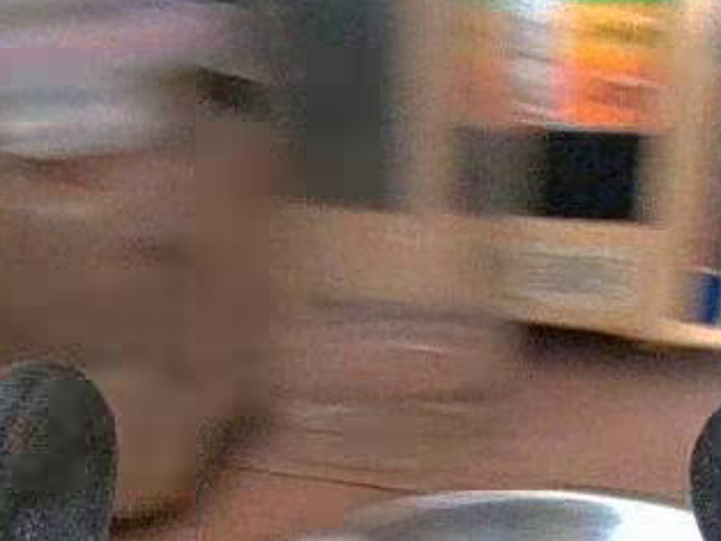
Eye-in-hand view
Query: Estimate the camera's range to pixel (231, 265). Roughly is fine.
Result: 27 cm
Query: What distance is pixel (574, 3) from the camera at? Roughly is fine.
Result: 30 cm
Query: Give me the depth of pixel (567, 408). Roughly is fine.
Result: 33 cm
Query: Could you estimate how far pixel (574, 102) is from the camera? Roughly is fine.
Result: 31 cm
